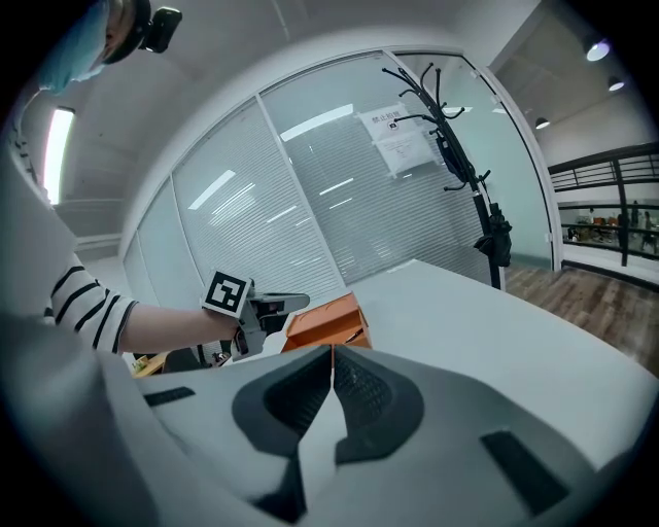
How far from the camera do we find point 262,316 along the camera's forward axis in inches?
10.09

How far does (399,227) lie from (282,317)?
82.0 cm

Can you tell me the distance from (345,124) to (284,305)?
1106mm

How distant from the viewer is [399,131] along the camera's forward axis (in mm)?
732

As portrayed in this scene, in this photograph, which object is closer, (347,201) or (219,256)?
(347,201)

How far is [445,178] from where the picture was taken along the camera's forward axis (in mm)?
762

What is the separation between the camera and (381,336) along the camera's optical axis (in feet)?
1.215

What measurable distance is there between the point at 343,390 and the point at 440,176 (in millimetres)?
1138

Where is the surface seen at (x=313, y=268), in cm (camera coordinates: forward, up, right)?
(95.9, -1.4, -11.1)

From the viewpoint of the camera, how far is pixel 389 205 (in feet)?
2.772

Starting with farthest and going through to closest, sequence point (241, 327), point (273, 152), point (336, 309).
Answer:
point (273, 152) → point (336, 309) → point (241, 327)

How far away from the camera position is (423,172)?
0.777 meters

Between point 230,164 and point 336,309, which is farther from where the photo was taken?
point 230,164

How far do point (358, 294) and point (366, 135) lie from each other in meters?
0.946

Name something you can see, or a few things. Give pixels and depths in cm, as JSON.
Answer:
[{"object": "pen", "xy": [354, 332], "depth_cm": 42.5}, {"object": "box", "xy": [324, 322], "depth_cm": 44.3}]

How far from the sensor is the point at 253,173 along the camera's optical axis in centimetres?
89.7

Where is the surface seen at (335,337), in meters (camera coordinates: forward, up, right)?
(0.442, -0.213, 0.011)

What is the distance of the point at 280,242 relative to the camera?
95.5cm
